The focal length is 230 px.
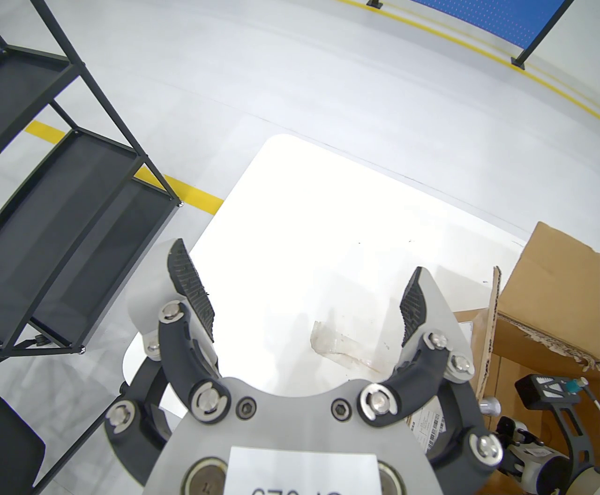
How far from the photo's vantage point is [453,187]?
1298 mm

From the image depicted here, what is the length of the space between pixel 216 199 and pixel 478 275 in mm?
1101

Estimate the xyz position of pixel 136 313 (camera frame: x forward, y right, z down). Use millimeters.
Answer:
(93, -66, 26)

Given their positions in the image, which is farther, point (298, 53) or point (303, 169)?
point (298, 53)

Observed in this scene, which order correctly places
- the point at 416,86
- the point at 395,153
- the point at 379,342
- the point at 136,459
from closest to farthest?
the point at 136,459 → the point at 379,342 → the point at 395,153 → the point at 416,86

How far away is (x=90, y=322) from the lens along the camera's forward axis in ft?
2.914

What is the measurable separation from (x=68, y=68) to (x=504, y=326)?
1023 mm

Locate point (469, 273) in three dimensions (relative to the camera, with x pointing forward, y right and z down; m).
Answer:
(0.459, 0.376, 0.042)

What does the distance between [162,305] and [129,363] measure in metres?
0.377

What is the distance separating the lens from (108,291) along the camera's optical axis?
93.6cm

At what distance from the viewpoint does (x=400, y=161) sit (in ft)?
4.372

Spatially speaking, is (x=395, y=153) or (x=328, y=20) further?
(x=328, y=20)

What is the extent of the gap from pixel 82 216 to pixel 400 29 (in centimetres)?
270.2

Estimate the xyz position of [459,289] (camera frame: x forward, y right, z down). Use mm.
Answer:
(445, 342, 75)

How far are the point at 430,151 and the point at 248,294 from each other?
153.5 centimetres

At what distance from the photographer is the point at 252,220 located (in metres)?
0.458

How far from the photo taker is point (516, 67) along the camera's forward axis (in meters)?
1.777

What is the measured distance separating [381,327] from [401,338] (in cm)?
4.0

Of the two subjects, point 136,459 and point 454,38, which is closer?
point 136,459

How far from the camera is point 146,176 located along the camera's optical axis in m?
1.159

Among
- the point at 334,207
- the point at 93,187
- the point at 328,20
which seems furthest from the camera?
the point at 328,20

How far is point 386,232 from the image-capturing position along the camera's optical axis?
18.65 inches

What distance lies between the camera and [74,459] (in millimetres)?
764
